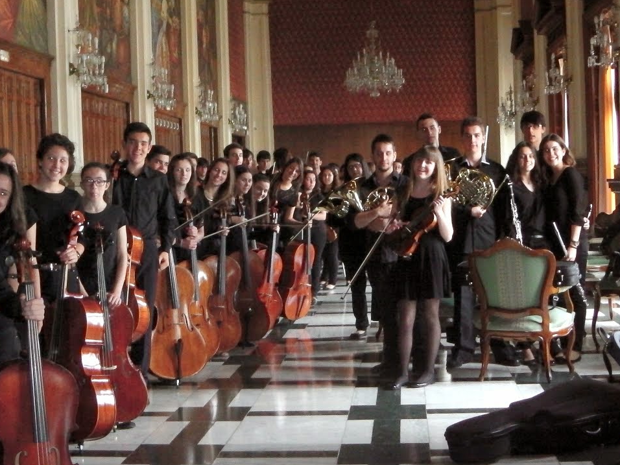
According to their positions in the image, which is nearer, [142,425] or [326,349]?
[142,425]

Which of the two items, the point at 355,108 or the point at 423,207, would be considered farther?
the point at 355,108

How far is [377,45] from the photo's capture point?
23806mm

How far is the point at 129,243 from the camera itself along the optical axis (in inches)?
215

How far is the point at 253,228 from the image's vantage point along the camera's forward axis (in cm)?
911

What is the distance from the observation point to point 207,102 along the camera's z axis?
1836cm

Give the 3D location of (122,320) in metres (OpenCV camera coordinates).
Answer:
(-0.87, 0.41, 4.94)

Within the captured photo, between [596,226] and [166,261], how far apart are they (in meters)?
6.86

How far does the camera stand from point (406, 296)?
21.1 feet

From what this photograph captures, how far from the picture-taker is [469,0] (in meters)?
24.4

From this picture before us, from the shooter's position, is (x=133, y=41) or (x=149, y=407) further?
(x=133, y=41)

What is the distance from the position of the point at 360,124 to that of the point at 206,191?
16970mm

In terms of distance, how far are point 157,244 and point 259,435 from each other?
1.49 m

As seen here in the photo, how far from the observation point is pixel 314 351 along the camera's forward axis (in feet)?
26.9

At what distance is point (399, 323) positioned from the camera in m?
6.50

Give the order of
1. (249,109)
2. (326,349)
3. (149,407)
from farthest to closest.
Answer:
(249,109) > (326,349) > (149,407)

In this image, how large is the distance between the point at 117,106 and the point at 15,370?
10971mm

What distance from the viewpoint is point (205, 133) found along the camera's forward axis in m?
19.6

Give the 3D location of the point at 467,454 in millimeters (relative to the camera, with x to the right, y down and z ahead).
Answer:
(675, 957, 4674)

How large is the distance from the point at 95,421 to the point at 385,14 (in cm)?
2087

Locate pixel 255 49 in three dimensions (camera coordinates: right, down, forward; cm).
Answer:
(-122, -413, 2410)

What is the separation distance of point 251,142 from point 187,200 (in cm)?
1698

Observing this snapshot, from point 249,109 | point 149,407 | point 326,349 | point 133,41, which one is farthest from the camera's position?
point 249,109
